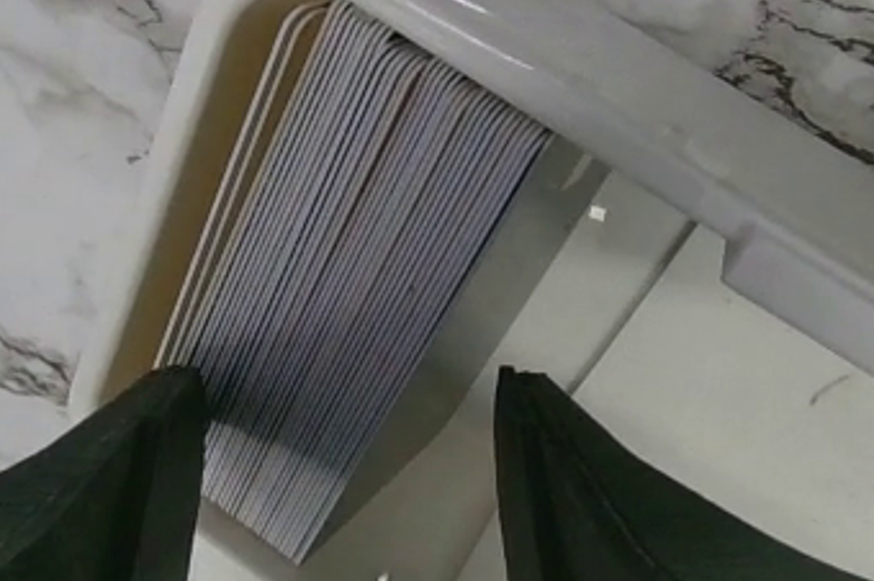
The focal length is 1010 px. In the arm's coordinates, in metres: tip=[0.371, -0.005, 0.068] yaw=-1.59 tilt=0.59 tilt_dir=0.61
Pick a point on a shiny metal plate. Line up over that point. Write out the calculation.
Shiny metal plate: pixel (381, 255)
Where the gripper would land: (348, 394)
Offset right in the picture ≈ 0.008 m
Offset up in the picture ≈ 0.026 m
Picture right, in the arm's axes = (cos(yaw), sin(yaw)) = (cos(-1.59), sin(-1.59)) = (-0.019, -1.000)
Picture up, in the arm's axes = (-sin(yaw), cos(yaw)) = (1.000, -0.019)
Move = offset right * picture right + offset up * picture up = 0.008 * (-0.019, -1.000) + 0.026 * (1.000, -0.019) = (0.026, -0.008) m
Target = tip + move = (0.371, -0.005) + (0.026, -0.008) = (0.397, -0.013) m
Length of the move = sqrt(0.026^2 + (-0.008)^2) = 0.027 m
Lined up already (within 0.02 m)? 0.027 >= 0.02, so no
